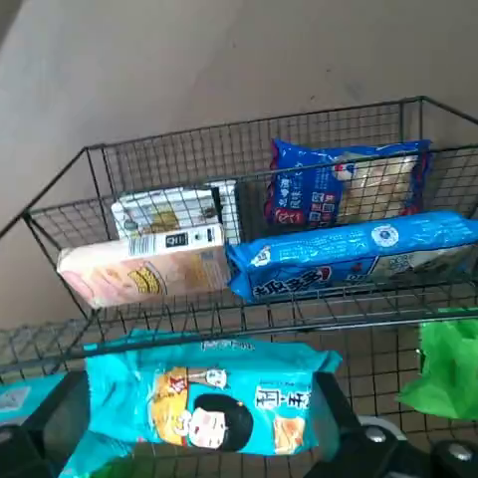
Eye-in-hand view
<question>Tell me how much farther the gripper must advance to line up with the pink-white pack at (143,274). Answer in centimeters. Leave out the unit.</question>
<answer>21.1</answer>
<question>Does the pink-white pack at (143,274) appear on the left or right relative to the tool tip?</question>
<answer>left</answer>
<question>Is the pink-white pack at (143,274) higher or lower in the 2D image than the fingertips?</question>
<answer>higher</answer>
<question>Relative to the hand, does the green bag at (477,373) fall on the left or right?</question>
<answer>right</answer>
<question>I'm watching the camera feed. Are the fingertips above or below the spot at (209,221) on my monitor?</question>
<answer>below</answer>
